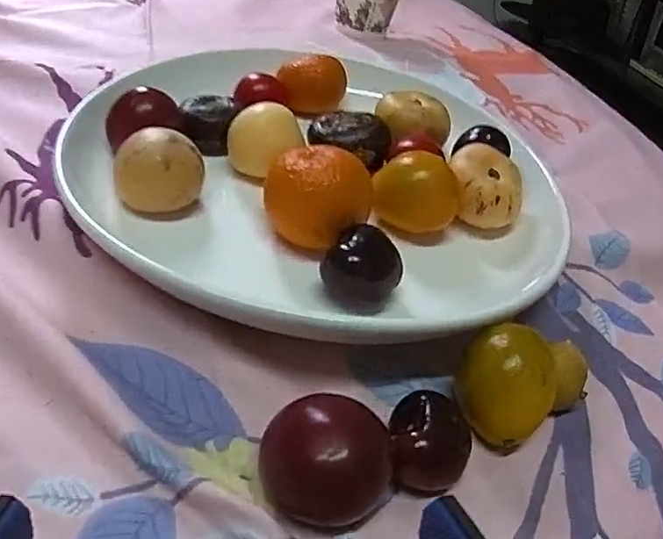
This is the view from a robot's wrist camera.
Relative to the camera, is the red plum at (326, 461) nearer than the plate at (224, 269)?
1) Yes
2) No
1

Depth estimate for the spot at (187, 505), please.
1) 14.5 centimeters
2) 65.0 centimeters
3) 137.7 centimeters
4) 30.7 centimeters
1

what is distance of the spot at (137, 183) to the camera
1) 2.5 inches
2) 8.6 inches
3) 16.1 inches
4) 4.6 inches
2

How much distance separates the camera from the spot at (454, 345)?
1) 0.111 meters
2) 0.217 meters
2

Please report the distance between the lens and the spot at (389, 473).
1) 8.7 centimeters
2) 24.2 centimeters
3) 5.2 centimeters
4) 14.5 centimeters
4

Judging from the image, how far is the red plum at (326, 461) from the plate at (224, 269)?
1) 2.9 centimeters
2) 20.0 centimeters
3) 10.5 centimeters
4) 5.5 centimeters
3

